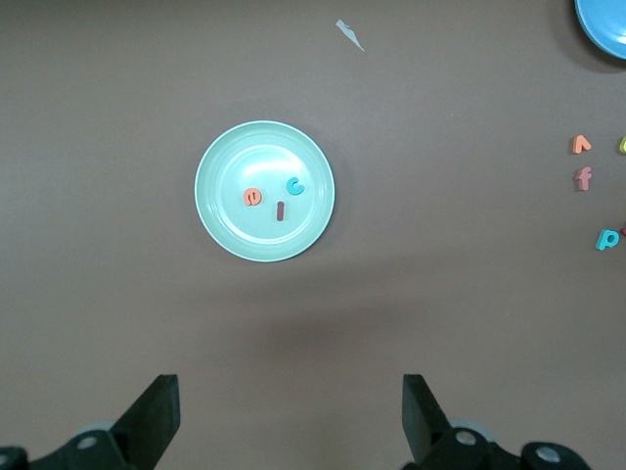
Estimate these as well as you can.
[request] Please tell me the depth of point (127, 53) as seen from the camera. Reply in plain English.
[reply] It's roughly 53.5 centimetres from the lens.
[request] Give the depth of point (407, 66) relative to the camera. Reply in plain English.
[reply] Close to 53.6 centimetres.
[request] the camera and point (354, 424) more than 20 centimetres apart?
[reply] yes
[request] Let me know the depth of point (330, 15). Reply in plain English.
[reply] I'd say 52.8 centimetres.
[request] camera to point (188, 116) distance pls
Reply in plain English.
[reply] Maybe 54.5 centimetres.
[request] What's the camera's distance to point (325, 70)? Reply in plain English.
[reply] Approximately 53.7 centimetres.
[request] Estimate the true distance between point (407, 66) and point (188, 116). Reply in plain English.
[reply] ~32.2 centimetres
